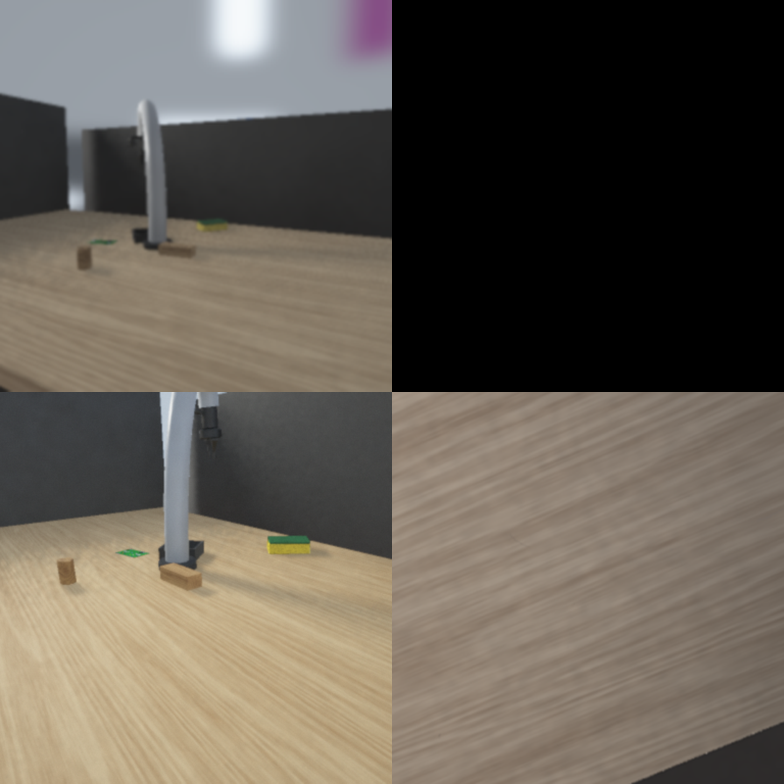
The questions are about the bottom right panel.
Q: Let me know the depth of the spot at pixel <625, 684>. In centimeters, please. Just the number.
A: 35.3
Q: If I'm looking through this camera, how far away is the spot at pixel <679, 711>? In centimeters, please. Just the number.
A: 36.7
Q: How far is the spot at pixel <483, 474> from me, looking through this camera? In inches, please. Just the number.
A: 11.9
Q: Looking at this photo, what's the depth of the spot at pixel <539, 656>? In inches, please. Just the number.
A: 13.2
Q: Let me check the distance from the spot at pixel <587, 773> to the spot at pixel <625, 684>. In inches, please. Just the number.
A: 3.3
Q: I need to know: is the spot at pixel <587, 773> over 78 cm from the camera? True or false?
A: False
